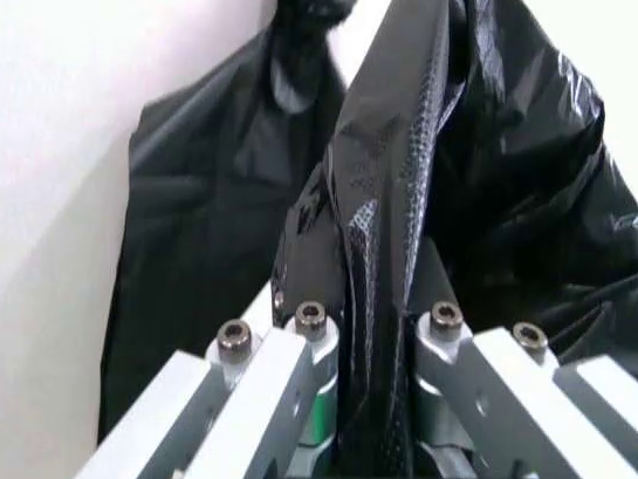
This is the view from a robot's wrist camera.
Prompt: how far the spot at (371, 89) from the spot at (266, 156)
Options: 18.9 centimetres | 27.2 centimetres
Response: 27.2 centimetres

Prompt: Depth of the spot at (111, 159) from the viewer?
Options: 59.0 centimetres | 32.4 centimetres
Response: 32.4 centimetres

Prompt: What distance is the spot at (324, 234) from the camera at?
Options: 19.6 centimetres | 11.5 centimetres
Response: 11.5 centimetres

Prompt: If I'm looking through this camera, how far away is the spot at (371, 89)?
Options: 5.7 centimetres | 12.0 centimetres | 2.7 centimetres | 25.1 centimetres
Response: 12.0 centimetres

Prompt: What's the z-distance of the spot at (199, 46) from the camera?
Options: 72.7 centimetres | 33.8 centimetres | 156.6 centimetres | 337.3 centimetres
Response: 33.8 centimetres

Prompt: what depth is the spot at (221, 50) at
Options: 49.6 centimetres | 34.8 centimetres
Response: 34.8 centimetres

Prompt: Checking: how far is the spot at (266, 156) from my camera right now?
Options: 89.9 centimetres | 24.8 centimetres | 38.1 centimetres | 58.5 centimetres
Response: 38.1 centimetres

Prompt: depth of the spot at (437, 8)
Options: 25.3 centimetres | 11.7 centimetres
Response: 11.7 centimetres

